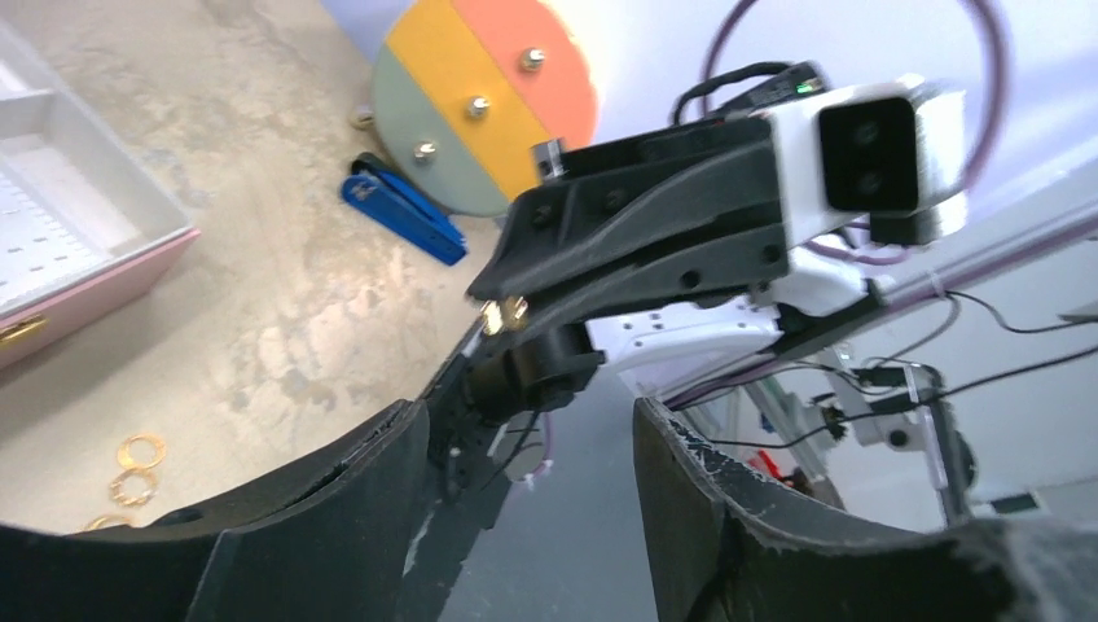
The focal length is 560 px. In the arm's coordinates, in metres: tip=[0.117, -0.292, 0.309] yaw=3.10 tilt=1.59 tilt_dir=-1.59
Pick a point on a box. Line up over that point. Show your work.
Box: at (93, 200)
Where the gripper would land: below the image
Error right in the image ~ -0.134 m
Error up in the image ~ 0.199 m
Image right, in the arm's axes = (cos(yaw), sin(yaw)) = (cos(3.10), sin(3.10)) = (-0.999, 0.042)
Image up, in the arm's axes = (-sin(yaw), cos(yaw)) = (-0.042, -0.999)
Move = error right * image right + error up * image up = -0.134 * (-0.999, 0.042) + 0.199 * (-0.042, -0.999) = (0.126, -0.204) m
Goal = tip + move = (0.117, -0.292) + (0.126, -0.204) = (0.243, -0.496) m
Distance to move = sqrt(0.126**2 + (-0.204)**2) = 0.240 m
Lined up to begin with (within 0.02 m)? 0.240 >= 0.02, so no
